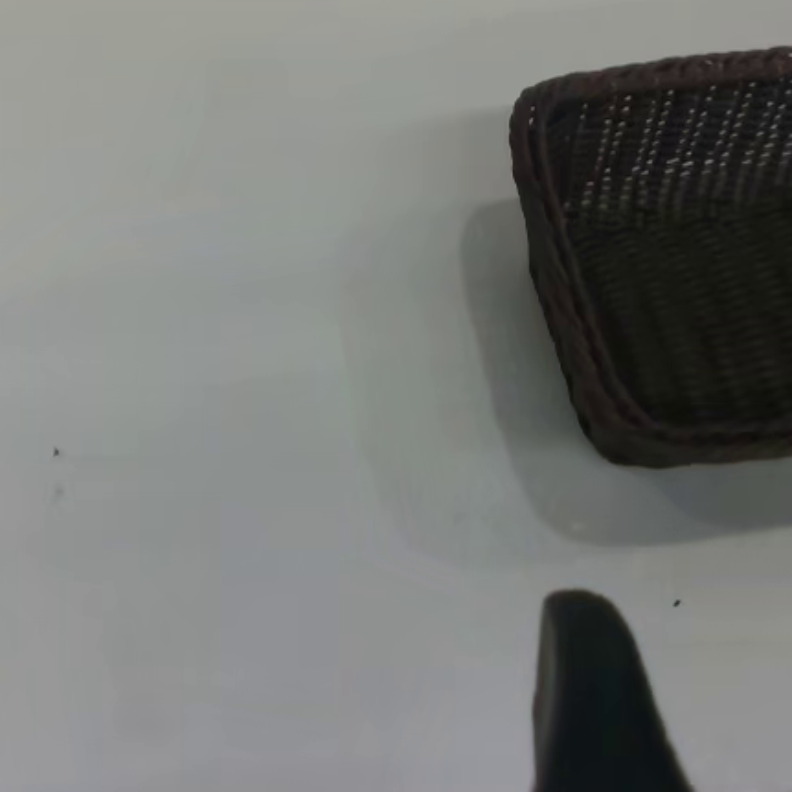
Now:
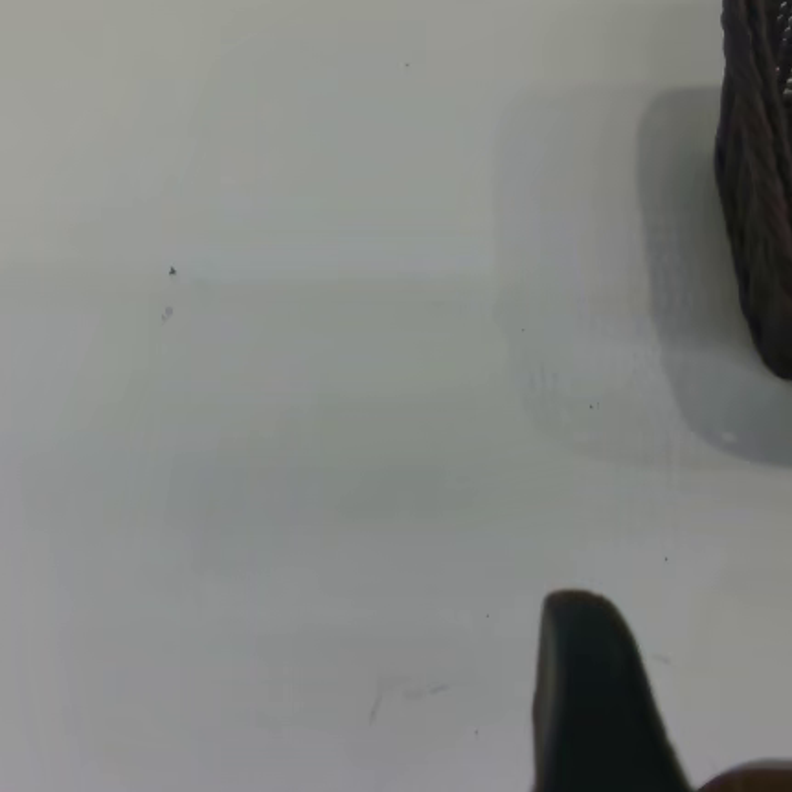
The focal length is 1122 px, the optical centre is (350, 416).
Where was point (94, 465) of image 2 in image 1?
[8, 653]
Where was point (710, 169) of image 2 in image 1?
[529, 277]
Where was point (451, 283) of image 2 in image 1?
[314, 420]
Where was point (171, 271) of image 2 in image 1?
[53, 451]
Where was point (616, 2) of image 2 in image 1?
[426, 126]
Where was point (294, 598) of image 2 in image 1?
[213, 748]
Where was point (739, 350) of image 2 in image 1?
[576, 444]
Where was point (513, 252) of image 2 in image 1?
[366, 381]
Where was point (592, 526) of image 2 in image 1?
[470, 632]
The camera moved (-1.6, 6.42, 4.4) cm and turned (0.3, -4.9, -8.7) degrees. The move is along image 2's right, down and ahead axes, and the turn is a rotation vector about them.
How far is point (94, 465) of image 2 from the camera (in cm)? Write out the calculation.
Match in image 1: (8, 653)
Lens distortion: small
Corrected for the turn = (8, 653) rotated by (-0.3, 4.9, 8.7) degrees = (78, 607)
Parallax in y = 607 - 465 = 142 px
Pixels from centre = 607 - 416 = 191 px
Depth = (focal length × move down - pixels from centre × move ahead) / parallax = (1122 × 6.42 - 191 × 4.4) / 142 = (7203.24 - 840.4) / 142 = 6362.84 / 142 = 44.8 cm
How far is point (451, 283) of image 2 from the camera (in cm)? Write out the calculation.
Match in image 1: (314, 420)
Lens distortion: small
Corrected for the turn = (314, 420) rotated by (-0.3, 4.9, 8.7) degrees = (409, 428)
Parallax in y = 428 - 283 = 145 px
Pixels from centre = 428 - 416 = 12 px
Depth = (focal length × move down - pixels from centre × move ahead) / parallax = (1122 × 6.42 - 12 × 4.4) / 145 = (7203.24 - 52.8) / 145 = 7150.44 / 145 = 49.3 cm
